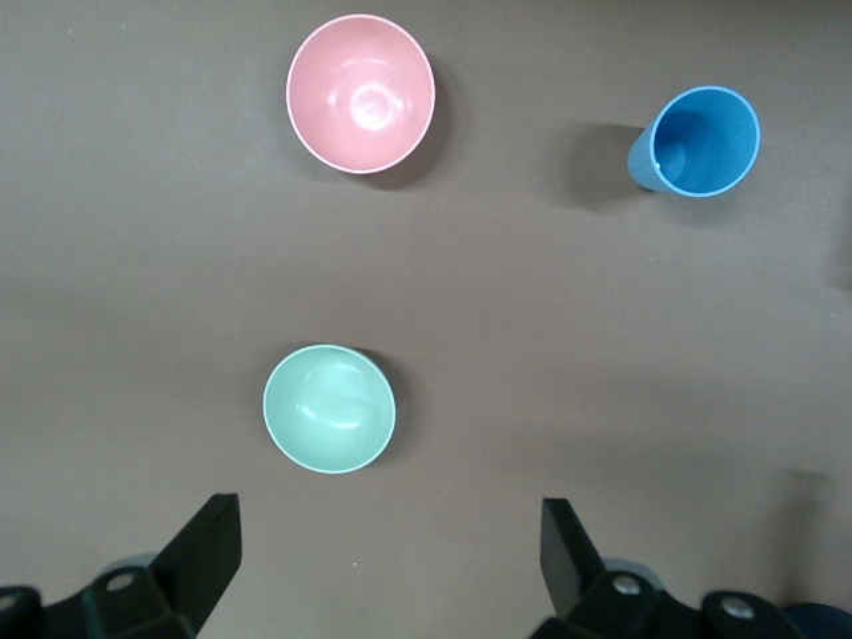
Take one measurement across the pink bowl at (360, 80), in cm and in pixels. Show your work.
True size ≈ 13.5 cm
Edge pixels: (286, 93), (434, 93)
Size in the image = 434 - 286 = 148 px
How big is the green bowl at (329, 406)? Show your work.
True size ≈ 13.4 cm
Edge pixels: (264, 409), (394, 409)
Size in the image = 394 - 264 = 130 px
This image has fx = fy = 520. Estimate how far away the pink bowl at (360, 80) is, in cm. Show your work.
Distance = focal length · true size / size in the image = 520 · 13.5 / 148 = 47.4 cm
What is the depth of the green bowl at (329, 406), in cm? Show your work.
Distance = focal length · true size / size in the image = 520 · 13.4 / 130 = 53.6 cm
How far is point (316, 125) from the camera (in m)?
0.490
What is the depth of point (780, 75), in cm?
47.8
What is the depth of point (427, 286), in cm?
53.8
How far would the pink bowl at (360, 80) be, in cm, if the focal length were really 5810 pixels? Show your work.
Distance = focal length · true size / size in the image = 5810 · 13.5 / 148 = 530.0 cm
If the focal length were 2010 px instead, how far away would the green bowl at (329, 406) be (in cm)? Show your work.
Distance = focal length · true size / size in the image = 2010 · 13.4 / 130 = 207.2 cm
